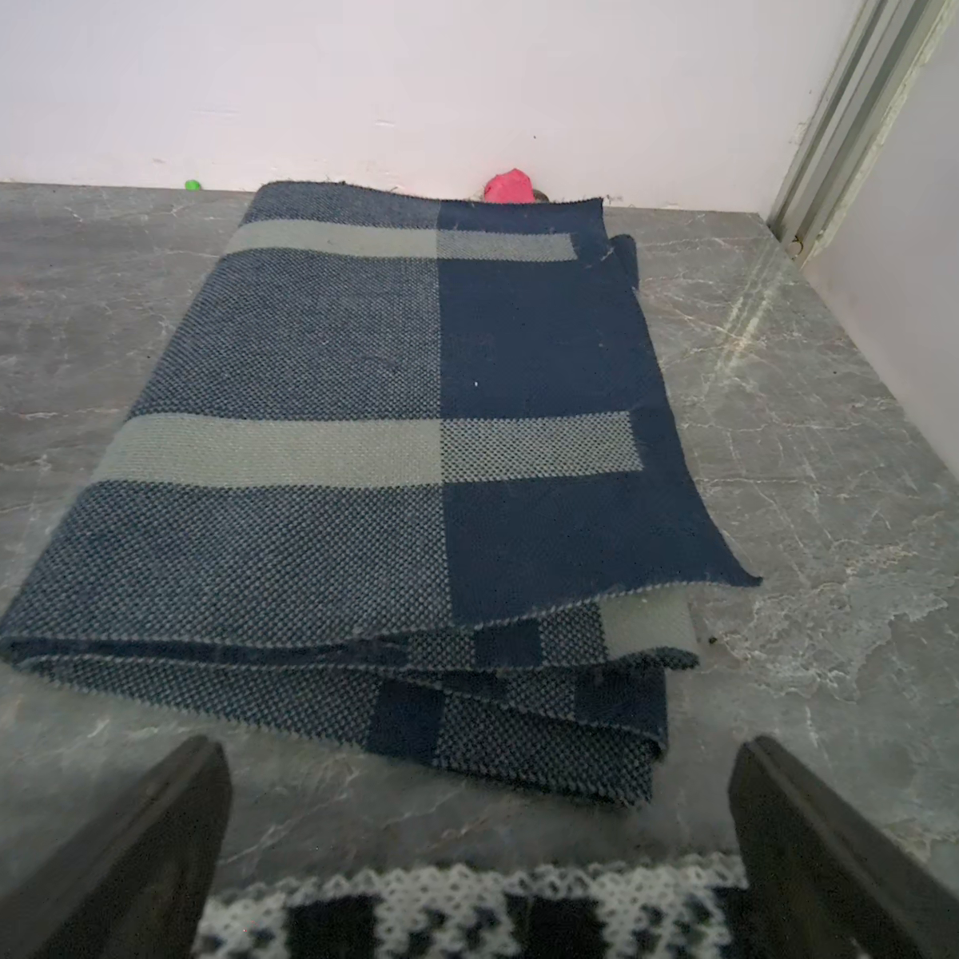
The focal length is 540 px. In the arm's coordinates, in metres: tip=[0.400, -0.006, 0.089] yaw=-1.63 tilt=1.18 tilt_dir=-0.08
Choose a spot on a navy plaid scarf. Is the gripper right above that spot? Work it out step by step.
Navy plaid scarf: pixel (367, 431)
Spot straight below the gripper: (455, 852)
Offset right in the image ≈ -0.040 m
Offset up in the image ≈ 0.127 m
Image right, in the arm's axes = (cos(yaw), sin(yaw)) = (cos(-1.63), sin(-1.63)) = (-0.059, -0.998)
Image up, in the arm's axes = (-sin(yaw), cos(yaw)) = (0.998, -0.059)
Move = offset right × image right + offset up × image up = -0.040 × (-0.059, -0.998) + 0.127 × (0.998, -0.059) = (0.129, 0.032) m
Goal = tip + move = (0.400, -0.006) + (0.129, 0.032) = (0.529, 0.026) m
Length of the move = √(0.129² + 0.032²) = 0.133 m
Lined up (within 0.02 m)? 0.133 ≥ 0.02, so no
